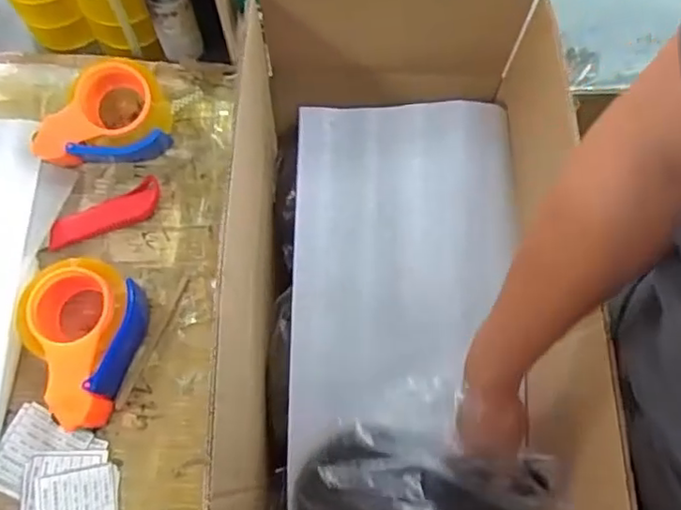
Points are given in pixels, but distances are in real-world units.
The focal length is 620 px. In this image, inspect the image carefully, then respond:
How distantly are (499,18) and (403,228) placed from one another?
0.869ft

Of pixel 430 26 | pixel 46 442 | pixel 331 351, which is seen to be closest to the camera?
pixel 46 442

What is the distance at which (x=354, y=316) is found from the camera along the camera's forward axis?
0.77m

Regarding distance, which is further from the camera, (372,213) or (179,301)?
(372,213)

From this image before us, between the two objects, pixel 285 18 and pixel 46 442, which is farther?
pixel 285 18

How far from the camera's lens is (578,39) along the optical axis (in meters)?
0.86

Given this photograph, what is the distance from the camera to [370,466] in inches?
23.80

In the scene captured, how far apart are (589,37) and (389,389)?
562 millimetres

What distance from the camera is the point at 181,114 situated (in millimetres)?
705

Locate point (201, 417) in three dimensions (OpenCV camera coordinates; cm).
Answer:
(-13.8, 16.1, 61.2)

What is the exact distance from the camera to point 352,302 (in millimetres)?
770

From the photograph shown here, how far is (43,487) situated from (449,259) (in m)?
0.51

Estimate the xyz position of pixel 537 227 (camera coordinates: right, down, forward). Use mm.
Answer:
(151, -21, 474)

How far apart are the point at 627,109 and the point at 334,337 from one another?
47.6 centimetres

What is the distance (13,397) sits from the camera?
2.032 feet

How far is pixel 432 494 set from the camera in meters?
0.59

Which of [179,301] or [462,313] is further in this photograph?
[462,313]

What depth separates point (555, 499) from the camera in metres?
0.59

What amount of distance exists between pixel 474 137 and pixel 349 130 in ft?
0.50

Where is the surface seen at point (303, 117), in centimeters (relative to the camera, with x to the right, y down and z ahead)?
(-4.6, -17.0, 76.1)

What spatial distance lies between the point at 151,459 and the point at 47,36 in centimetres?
58.1

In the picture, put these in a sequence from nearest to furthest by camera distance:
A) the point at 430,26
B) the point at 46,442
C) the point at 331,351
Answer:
1. the point at 46,442
2. the point at 430,26
3. the point at 331,351

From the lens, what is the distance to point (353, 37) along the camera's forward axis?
69.6cm
